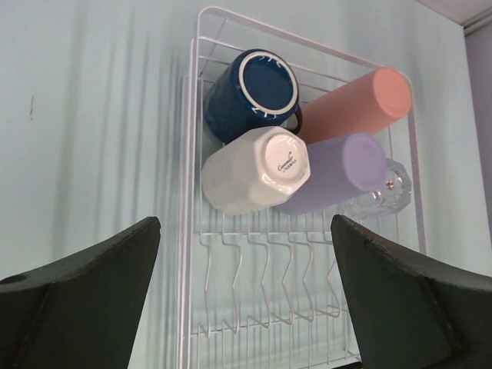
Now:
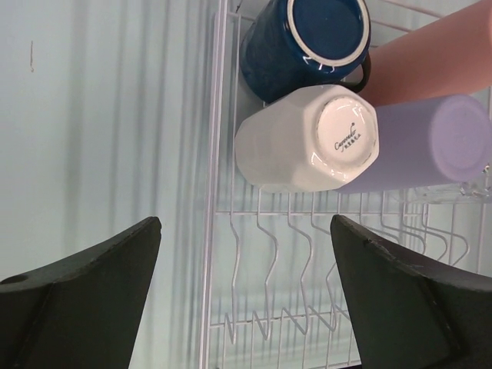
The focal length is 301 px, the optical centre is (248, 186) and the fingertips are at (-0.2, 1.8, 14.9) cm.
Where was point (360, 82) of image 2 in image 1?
[296, 128]
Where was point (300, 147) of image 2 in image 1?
[253, 169]
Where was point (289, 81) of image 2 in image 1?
[243, 126]
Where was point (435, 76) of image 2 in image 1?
[347, 122]
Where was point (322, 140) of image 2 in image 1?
[269, 164]
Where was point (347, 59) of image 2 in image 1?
[284, 109]
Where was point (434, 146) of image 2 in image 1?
[346, 167]
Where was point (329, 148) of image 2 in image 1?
[274, 170]
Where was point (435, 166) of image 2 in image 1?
[349, 180]
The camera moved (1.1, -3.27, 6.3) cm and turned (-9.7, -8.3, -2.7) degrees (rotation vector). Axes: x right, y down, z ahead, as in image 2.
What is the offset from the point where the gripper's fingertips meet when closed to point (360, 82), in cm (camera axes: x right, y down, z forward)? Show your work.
Match in image 1: (296, 128)
Lens distortion: small, but the point shifts too little to triangulate reliably
Depth: about 28.2 cm
Right of the camera = (x - centre x) * depth / focal length = (360 - 248) * 28.2 / 301 = 10.5 cm
Down from the camera = (y - centre y) * depth / focal length = (82 - 186) * 28.2 / 301 = -9.7 cm
Offset = (right, down, depth) - fingertips = (10.5, -9.7, 28.2) - (-0.2, 1.8, 14.9) = (10.7, -11.5, 13.3) cm
Between the fingers? no
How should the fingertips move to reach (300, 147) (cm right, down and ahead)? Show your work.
Match in image 1: (253, 169)
Lens distortion: small
Corrected for the turn = (253, 169) rotated by (9.7, 8.3, 2.7) degrees = (300, 118)
Shift in y = 118 - 147 = -29 px
Pixels from centre = 118 - 186 = -68 px
Depth = (focal length * move down - pixels from centre * move ahead) / shift = (301 * (-3.27) - (-68) * 6.3) / (-29) = (-984.27 - (-428.4)) / (-29) = -555.87 / (-29) = 19.2 cm
Right of the camera = (x - centre x) * depth / focal length = (300 - 248) * 19.2 / 301 = 3.3 cm
Down from the camera = (y - centre y) * depth / focal length = (147 - 186) * 19.2 / 301 = -2.5 cm
Offset = (right, down, depth) - fingertips = (3.3, -2.5, 19.2) - (-0.2, 1.8, 14.9) = (3.5, -4.3, 4.3) cm
Between the fingers? no
